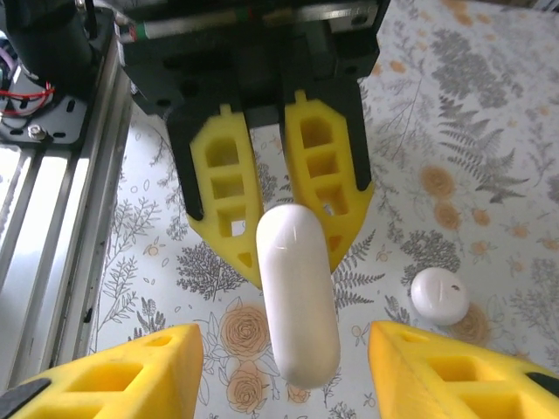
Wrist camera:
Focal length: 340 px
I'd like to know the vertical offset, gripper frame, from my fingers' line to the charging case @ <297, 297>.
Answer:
1 centimeter up.
